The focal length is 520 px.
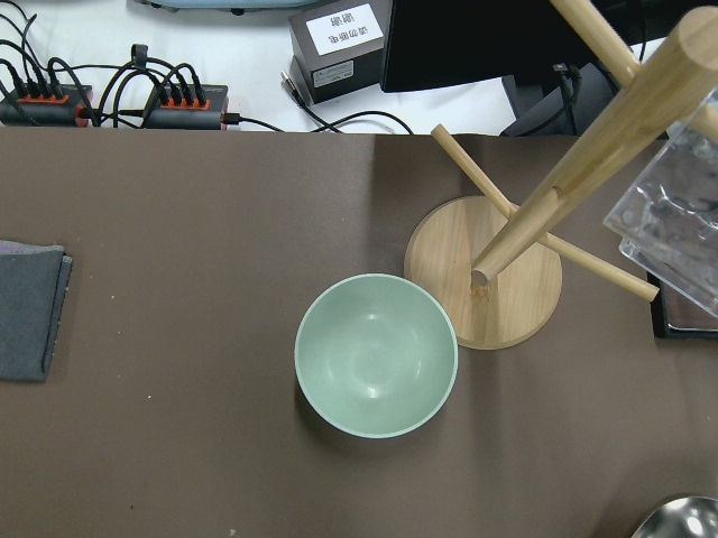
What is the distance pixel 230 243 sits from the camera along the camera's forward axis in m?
0.51

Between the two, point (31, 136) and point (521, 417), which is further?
point (31, 136)

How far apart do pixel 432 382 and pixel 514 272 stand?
0.450 feet

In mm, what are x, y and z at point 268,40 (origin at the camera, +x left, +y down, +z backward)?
(120, -298, -681)

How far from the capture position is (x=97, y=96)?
25.65 inches

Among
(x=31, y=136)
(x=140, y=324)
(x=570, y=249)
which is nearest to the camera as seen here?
(x=570, y=249)

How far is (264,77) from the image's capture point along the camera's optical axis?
66.8 cm

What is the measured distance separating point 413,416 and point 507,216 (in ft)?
0.59

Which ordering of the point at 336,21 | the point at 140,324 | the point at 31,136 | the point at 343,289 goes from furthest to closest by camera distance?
the point at 336,21 > the point at 31,136 > the point at 140,324 > the point at 343,289

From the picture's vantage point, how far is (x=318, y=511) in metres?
0.45

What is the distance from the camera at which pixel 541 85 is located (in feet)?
2.18

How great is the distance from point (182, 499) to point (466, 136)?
44.0 cm

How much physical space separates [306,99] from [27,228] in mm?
348

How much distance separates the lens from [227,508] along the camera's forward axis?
0.45 meters

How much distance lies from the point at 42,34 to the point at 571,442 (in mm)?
795

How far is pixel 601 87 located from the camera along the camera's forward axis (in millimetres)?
637

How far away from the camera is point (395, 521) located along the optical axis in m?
0.45

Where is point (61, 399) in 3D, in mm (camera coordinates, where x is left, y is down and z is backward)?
(271, 120, -468)

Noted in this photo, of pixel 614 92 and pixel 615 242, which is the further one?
pixel 614 92

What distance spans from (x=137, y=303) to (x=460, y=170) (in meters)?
0.34

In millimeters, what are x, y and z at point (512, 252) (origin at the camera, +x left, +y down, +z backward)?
(-75, -7, -256)

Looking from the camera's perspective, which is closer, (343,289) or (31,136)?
(343,289)

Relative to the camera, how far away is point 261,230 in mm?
513
